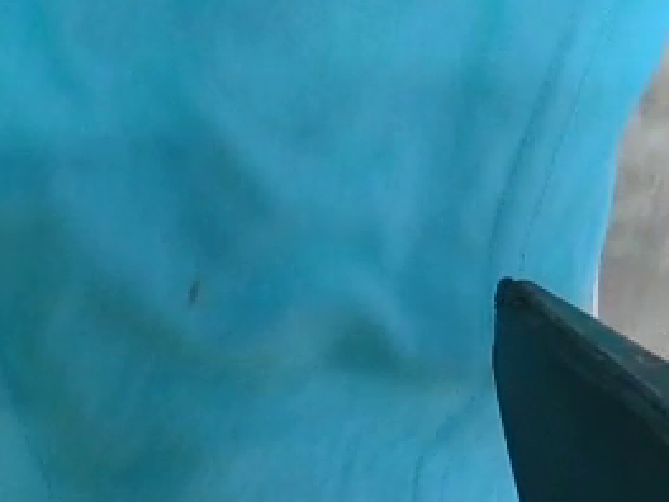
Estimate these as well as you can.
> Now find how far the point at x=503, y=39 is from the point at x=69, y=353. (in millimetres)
Approximately 91 millimetres.
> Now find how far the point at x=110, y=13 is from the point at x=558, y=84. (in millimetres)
Approximately 81 millimetres.
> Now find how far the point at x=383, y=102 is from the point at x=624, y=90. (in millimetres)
Approximately 48 millimetres.
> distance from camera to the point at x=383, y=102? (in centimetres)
Approximately 16.9 centimetres.
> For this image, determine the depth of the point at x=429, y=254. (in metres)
Approximately 0.181 metres.
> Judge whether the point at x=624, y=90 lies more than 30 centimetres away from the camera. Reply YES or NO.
NO.
